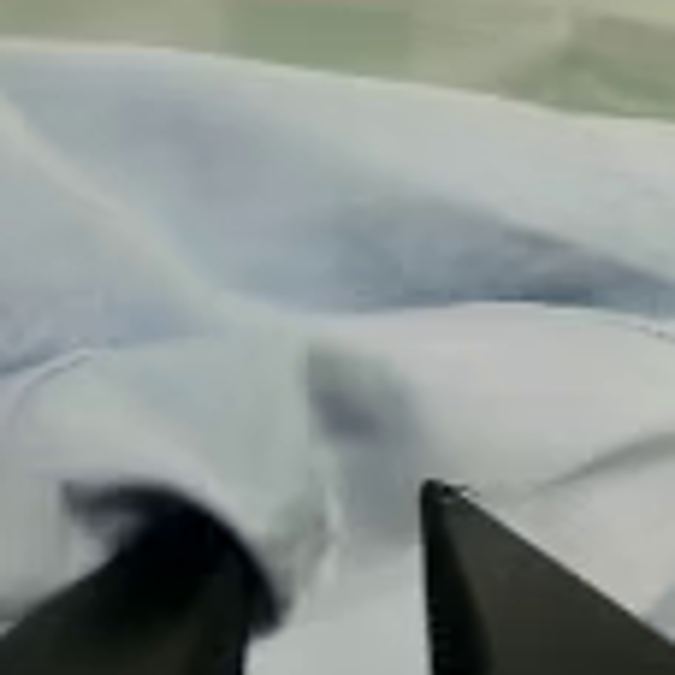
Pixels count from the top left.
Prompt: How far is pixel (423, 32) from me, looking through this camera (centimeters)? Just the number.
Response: 24.0

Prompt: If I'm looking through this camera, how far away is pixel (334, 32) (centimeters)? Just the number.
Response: 22.7

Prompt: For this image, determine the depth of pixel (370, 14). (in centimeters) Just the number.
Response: 23.1

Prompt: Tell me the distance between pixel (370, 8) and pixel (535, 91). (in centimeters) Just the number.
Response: 4.5

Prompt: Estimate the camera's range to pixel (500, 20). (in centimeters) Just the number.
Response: 25.2

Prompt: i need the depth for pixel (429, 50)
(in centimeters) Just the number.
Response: 24.2

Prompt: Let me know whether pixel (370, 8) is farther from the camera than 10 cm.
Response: Yep

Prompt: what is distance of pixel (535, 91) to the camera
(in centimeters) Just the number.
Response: 26.2

